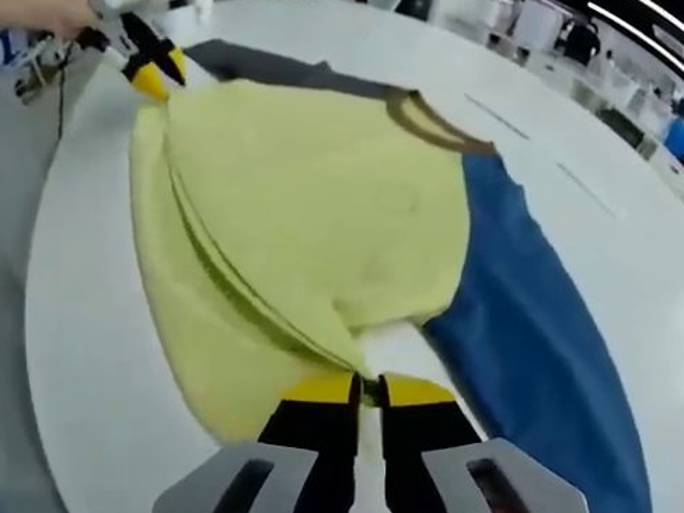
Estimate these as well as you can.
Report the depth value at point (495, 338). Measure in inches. 5.9 in
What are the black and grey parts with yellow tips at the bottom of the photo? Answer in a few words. The gripper's jaws
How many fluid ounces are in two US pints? There are 32 US fluid ounces in two US pints.
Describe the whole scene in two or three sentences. A multicoloured long-sleeved top lies partly folded on a white table, with a yellow body, a blue sleeve and a brownish collar. Yellow-tipped gripper jaws hold the fabric at the bottom, and another yellow-tipped tool is at the top left near a hand. Behind the table is a bright indoor room with various items in it.
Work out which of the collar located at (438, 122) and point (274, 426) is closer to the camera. Point (274, 426)
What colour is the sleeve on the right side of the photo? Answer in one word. Blue
